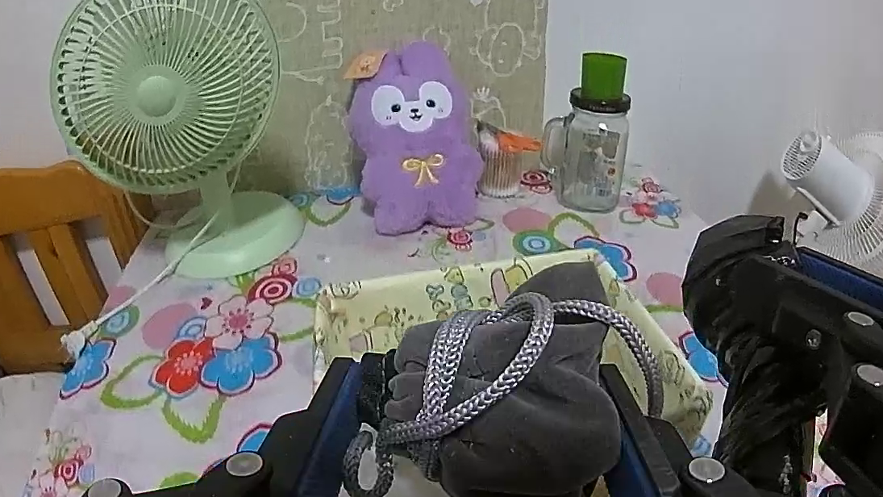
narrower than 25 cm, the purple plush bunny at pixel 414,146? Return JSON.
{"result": true}
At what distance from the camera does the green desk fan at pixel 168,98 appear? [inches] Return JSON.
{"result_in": 13.1}
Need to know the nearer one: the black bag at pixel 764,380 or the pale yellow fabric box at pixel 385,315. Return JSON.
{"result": "black bag"}
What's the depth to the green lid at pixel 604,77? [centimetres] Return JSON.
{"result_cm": 51.4}
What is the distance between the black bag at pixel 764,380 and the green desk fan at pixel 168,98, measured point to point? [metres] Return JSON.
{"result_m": 0.419}
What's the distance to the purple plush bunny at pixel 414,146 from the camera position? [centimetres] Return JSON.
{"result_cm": 52.0}
